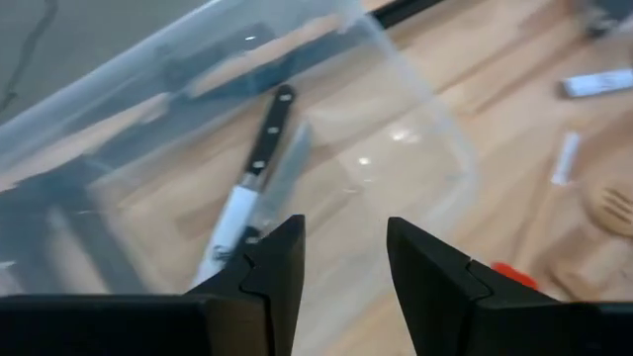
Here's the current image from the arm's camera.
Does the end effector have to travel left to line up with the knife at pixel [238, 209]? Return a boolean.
true
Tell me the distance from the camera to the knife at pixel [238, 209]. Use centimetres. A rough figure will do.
29 centimeters
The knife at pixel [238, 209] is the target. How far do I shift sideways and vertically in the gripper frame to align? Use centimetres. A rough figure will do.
left by 8 centimeters; down by 7 centimeters
